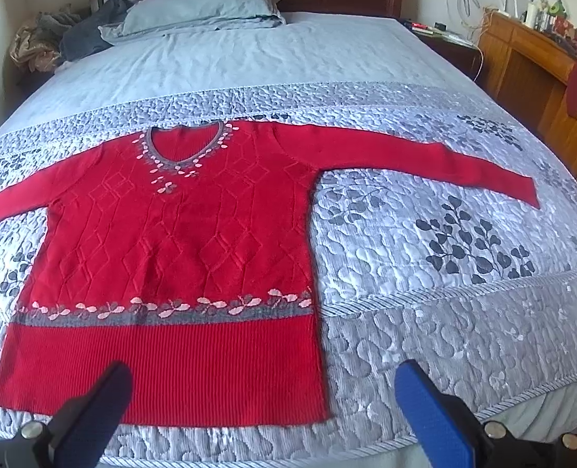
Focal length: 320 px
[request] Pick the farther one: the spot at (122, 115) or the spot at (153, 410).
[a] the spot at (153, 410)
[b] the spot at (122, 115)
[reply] [b]
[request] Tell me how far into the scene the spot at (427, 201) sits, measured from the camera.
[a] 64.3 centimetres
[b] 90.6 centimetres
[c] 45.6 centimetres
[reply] [c]
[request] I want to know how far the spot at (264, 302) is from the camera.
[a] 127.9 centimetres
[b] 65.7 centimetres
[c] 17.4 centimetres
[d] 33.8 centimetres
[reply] [d]
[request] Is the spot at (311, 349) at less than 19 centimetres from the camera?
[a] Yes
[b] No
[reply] [b]
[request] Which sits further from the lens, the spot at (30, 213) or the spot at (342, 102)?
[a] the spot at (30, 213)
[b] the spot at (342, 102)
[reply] [b]
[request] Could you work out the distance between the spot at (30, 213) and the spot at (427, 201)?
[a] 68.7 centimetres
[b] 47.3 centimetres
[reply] [a]
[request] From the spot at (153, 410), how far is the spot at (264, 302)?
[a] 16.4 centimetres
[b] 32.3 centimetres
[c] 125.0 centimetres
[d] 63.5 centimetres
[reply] [a]
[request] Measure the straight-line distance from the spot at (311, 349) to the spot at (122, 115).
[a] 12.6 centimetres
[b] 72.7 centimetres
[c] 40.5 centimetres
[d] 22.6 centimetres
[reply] [b]
